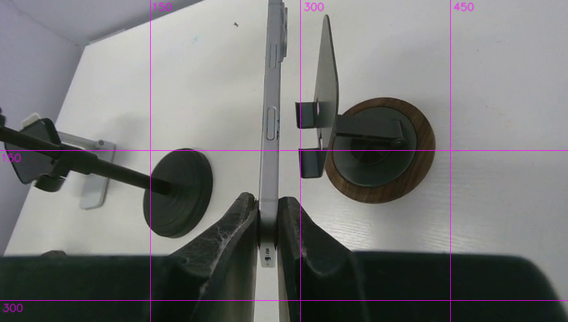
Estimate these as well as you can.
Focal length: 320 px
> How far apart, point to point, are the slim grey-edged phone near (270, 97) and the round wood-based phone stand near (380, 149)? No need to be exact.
around 149 millimetres
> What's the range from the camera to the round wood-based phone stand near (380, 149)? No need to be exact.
around 266 millimetres
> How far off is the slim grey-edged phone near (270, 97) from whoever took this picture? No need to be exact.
around 144 millimetres
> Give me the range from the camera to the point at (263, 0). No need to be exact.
around 437 millimetres
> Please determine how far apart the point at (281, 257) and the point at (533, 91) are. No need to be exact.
around 229 millimetres
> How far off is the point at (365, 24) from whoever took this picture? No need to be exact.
around 330 millimetres
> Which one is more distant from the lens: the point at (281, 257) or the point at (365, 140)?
the point at (365, 140)
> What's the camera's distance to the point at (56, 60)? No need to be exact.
around 768 millimetres
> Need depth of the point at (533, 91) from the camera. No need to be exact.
around 232 millimetres
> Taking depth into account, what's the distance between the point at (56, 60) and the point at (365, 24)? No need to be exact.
around 786 millimetres
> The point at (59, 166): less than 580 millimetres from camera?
yes
